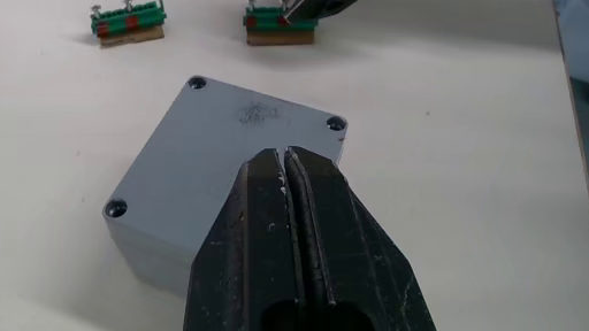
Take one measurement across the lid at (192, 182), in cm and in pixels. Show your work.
Physical size ≈ 8.8 cm
Endpoints: (118, 247), (285, 101)
Size in pixels = sqrt((285 - 118)^2 + (247 - 101)^2) = 222 px
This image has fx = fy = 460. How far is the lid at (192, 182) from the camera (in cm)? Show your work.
Depth = focal length * physical size / size in pixels = 460 * 8.8 / 222 = 18.2 cm
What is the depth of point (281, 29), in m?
0.292
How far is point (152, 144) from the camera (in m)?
0.179
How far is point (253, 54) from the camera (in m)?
0.291
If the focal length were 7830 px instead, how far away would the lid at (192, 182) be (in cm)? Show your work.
Depth = focal length * physical size / size in pixels = 7830 * 8.8 / 222 = 310.4 cm
